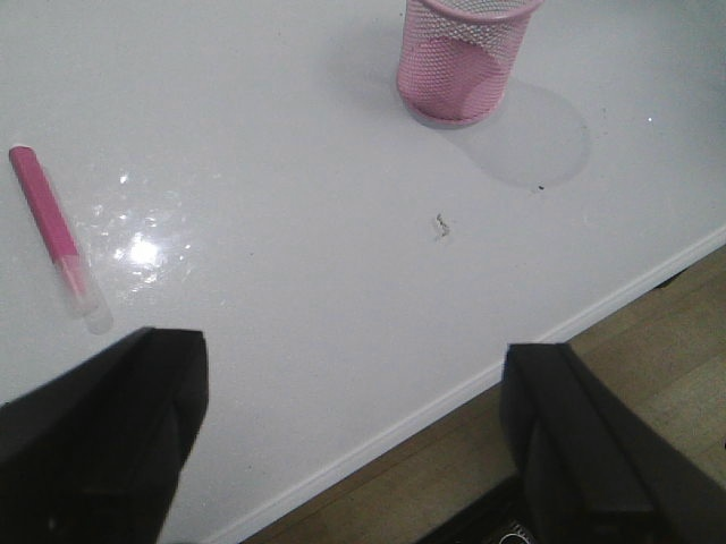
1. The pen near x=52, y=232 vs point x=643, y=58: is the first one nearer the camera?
Yes
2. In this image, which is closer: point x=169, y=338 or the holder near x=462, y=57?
Point x=169, y=338
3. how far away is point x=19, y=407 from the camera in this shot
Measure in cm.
7.9 cm
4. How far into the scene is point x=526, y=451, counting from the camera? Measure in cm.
9.3 cm
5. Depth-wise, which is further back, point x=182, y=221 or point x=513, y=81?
Point x=513, y=81
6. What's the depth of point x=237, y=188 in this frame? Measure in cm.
37.2 cm
